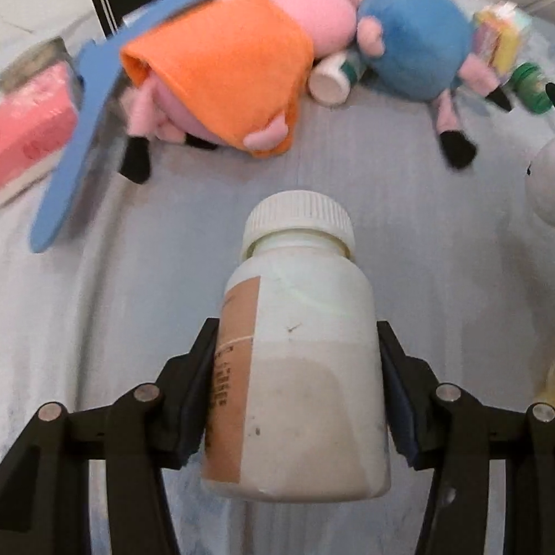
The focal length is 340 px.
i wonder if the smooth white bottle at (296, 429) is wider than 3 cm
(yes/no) yes
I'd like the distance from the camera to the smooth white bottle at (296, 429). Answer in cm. about 7 cm
